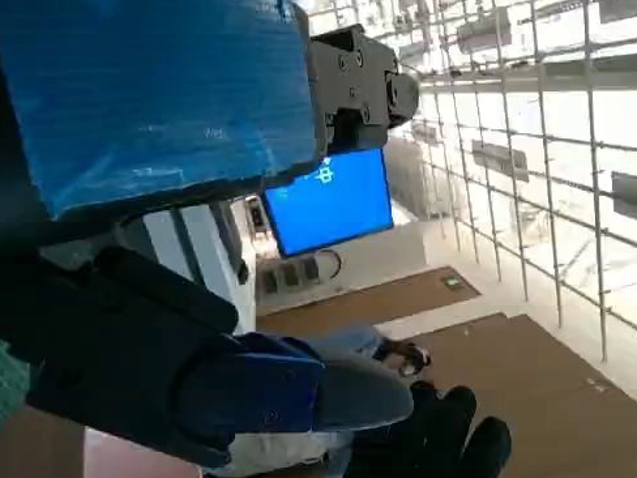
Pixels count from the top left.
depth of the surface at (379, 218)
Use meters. Around 1.340 m
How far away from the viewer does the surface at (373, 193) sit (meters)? Around 1.301 m
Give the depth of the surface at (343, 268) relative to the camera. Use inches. Around 145.0 in
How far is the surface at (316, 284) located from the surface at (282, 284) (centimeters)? Around 24.3 cm
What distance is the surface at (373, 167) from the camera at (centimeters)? Around 126.8 cm
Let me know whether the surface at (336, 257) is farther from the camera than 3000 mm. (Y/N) Y
